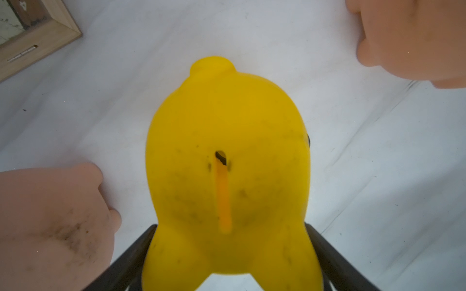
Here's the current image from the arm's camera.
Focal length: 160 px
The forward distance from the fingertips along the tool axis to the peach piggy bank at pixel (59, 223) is 1.1 cm.
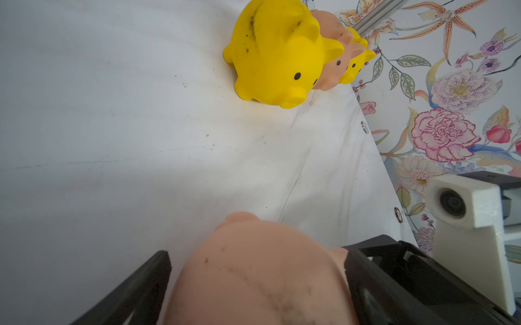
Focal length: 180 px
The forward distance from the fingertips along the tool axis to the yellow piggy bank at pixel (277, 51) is 13.2 cm.
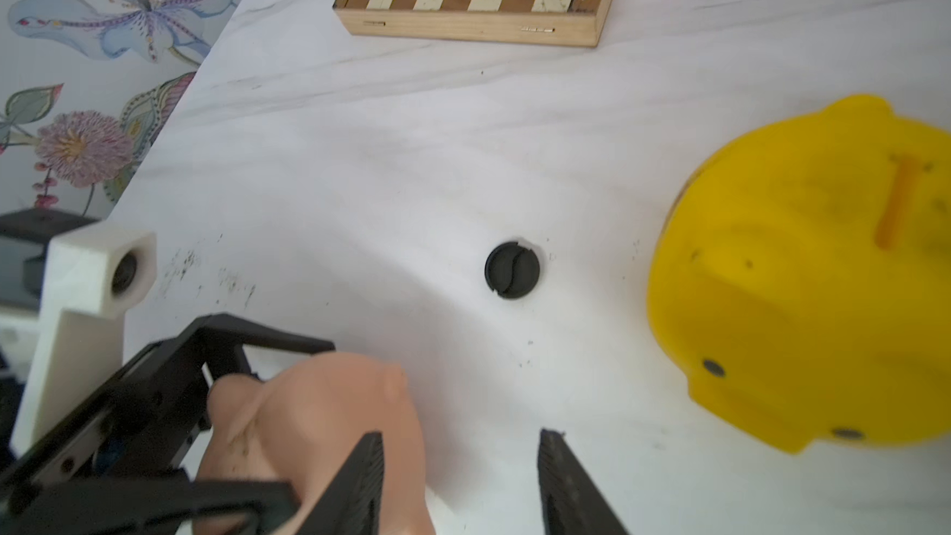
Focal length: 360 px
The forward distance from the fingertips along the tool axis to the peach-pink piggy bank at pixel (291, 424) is 5.0 cm.
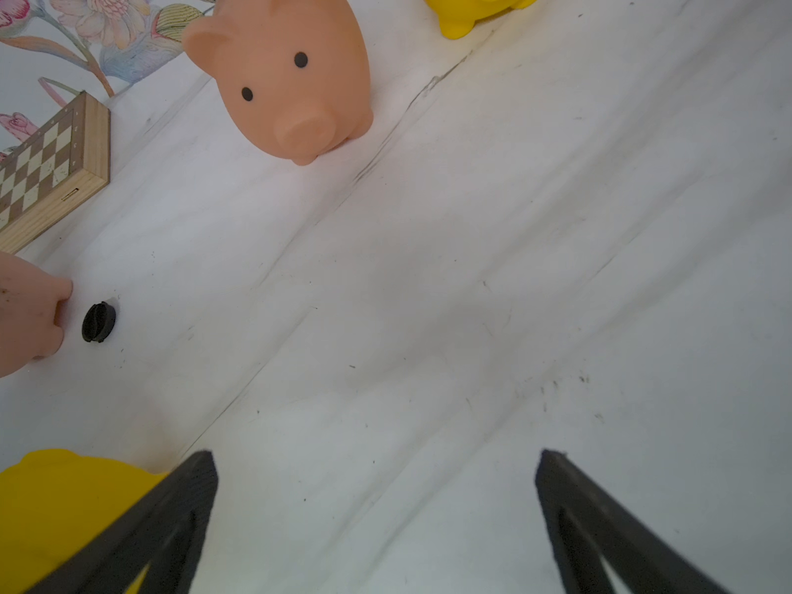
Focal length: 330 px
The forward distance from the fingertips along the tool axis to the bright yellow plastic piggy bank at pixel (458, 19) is 22.5 cm.
